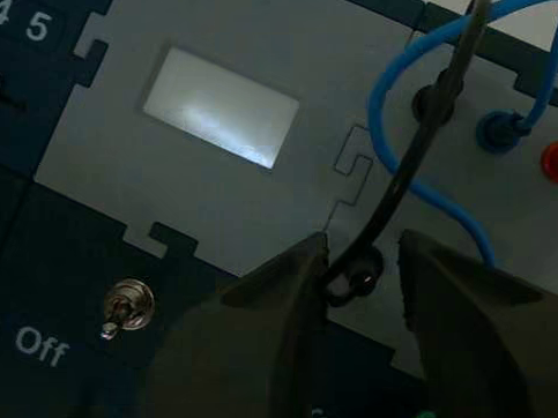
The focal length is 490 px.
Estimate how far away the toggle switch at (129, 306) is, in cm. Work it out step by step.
Physical span ≈ 1.6 cm
Endpoints: (127, 329), (132, 280)
Span in the image = √((132 − 127)² + (329 − 280)²) = 49 px
Depth = focal length × physical span ÷ span in the image = 490 × 1.6 ÷ 49 = 16.0 cm
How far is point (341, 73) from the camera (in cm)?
16.4
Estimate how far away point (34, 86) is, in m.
0.168
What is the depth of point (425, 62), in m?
0.161
